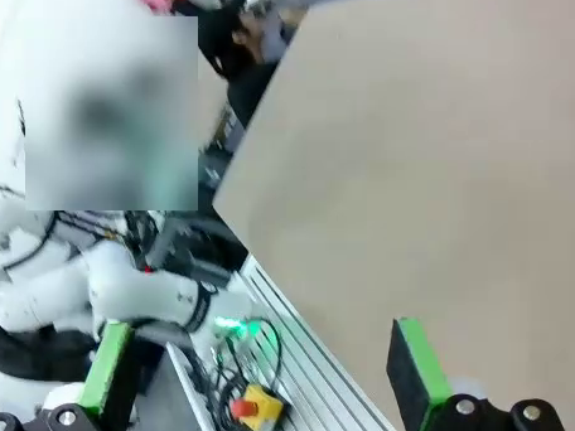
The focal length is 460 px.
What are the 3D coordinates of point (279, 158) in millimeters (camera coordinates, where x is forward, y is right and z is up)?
(982, -17, 123)

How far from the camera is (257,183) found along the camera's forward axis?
1.026 m

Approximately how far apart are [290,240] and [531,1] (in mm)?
559

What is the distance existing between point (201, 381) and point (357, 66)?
2.845 ft

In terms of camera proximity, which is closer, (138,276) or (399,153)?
(399,153)

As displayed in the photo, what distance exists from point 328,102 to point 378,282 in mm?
430

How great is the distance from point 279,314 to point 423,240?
20.51 inches

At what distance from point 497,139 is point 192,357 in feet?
3.380

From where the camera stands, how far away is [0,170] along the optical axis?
415.2 cm

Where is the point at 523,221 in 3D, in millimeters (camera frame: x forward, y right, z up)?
(447, 253, -7)

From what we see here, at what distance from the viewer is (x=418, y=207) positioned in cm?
59.1

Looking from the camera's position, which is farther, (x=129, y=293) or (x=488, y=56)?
(x=129, y=293)

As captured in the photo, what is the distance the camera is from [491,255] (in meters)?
0.469

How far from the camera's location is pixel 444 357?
469 millimetres

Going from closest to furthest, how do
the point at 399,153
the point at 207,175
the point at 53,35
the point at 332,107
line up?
the point at 399,153, the point at 332,107, the point at 207,175, the point at 53,35

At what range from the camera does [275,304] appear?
40.94 inches

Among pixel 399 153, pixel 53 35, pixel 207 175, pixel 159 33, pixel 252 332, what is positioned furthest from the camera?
pixel 159 33

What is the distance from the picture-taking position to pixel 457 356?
0.456m

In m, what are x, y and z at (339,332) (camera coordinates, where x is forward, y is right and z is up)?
(0.626, 0.074, -0.162)

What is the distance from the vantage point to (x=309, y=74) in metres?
1.004

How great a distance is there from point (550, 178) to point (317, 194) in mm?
435

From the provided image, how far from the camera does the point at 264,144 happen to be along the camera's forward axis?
1078 mm
